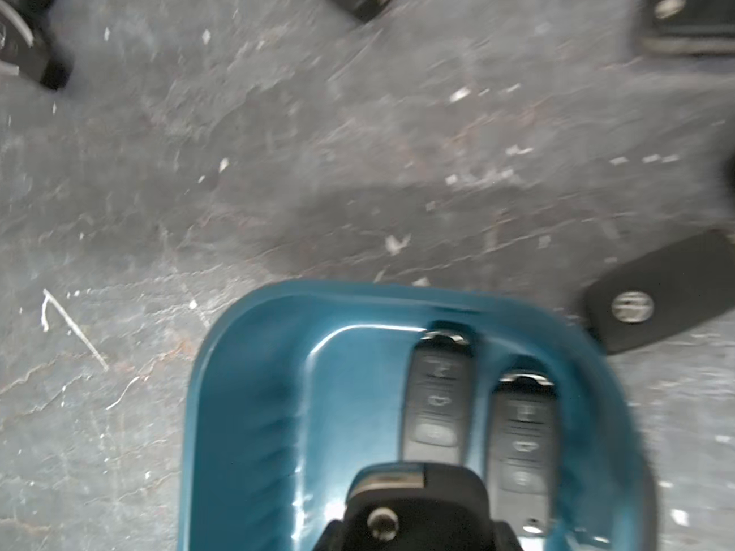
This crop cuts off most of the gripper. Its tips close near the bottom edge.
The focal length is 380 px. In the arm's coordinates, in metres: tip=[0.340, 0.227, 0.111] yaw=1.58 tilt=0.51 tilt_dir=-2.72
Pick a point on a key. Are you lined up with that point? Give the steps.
Key: at (438, 404)
Spot straight below the gripper: (426, 538)
Error right in the image ≈ -0.012 m (as if seen from straight overhead; perspective puts the point's pixel right of the landing spot)
Error up in the image ≈ 0.015 m
Image right, in the arm's axes = (cos(yaw), sin(yaw)) = (cos(1.58), sin(1.58)) = (-0.009, 1.000)
Image up, in the arm's axes = (-sin(yaw), cos(yaw)) = (-1.000, -0.009)
Move = error right · image right + error up · image up = -0.012 · (-0.009, 1.000) + 0.015 · (-1.000, -0.009) = (-0.015, -0.012) m
Goal = tip + move = (0.340, 0.227) + (-0.015, -0.012) = (0.325, 0.215) m
Distance to move = √((-0.015)² + (-0.012)²) = 0.019 m
Lined up (within 0.02 m)? 0.019 < 0.02, so yes
